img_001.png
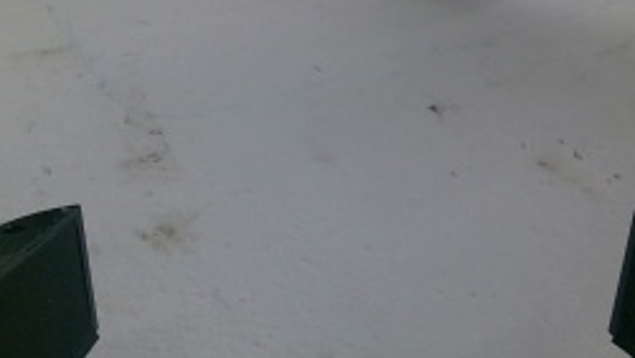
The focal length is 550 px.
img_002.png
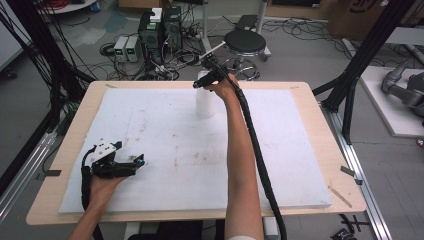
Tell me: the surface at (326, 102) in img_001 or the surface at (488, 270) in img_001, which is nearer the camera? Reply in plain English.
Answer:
Out of the surface at (326, 102) in img_001 and the surface at (488, 270) in img_001, closest to the camera is the surface at (488, 270) in img_001.
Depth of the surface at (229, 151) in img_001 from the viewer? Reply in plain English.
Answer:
The scene depth at the surface at (229, 151) in img_001 is 206 millimeters.
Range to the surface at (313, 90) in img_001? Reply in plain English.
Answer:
The surface at (313, 90) in img_001 has a depth from the camera of 243 millimeters.
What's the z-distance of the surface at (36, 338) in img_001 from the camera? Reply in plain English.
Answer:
The surface at (36, 338) in img_001 appears at a camera distance of 73 millimeters.
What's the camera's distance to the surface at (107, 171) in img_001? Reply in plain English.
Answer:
The distance from the camera to the surface at (107, 171) in img_001 is 191 millimeters.
